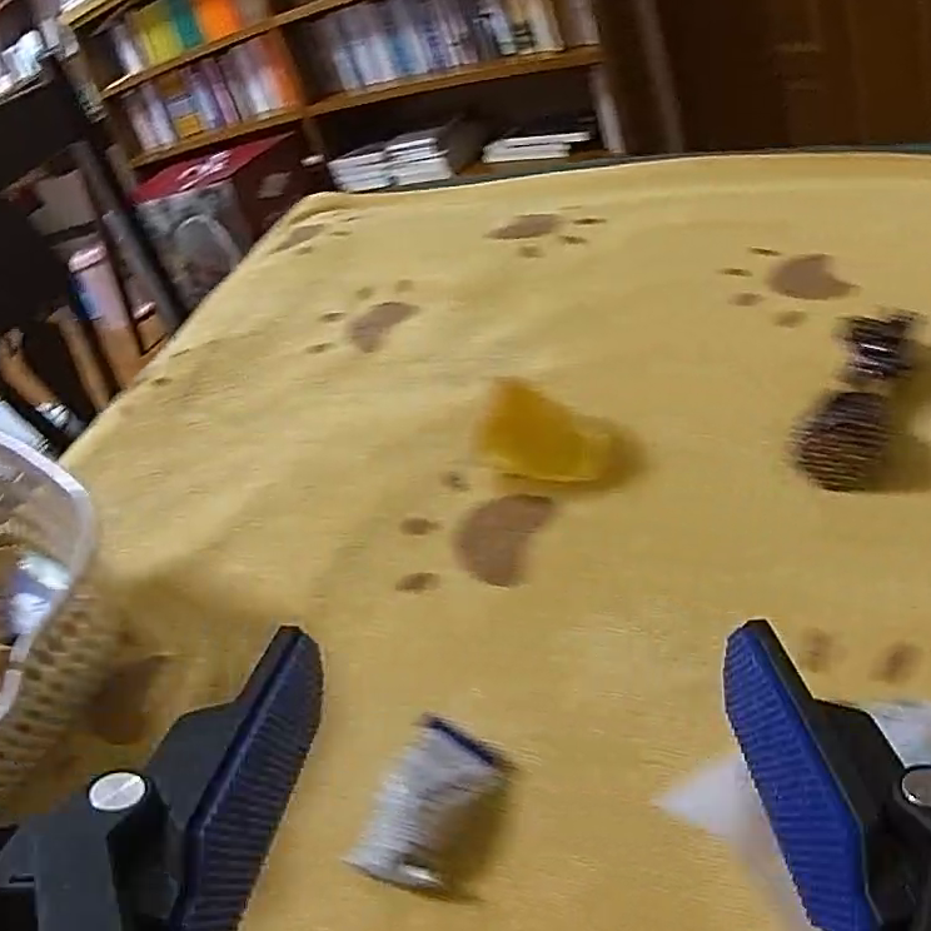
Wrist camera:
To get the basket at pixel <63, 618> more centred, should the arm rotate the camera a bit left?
yes
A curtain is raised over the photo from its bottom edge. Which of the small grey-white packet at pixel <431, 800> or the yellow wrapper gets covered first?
the small grey-white packet
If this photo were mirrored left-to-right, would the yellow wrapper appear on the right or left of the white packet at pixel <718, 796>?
right
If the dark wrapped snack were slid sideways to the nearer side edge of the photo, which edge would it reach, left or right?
right
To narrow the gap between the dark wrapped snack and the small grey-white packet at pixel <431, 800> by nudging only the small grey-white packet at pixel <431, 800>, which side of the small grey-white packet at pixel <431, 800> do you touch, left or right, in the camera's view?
left
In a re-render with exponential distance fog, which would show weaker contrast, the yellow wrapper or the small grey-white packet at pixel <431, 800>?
the yellow wrapper
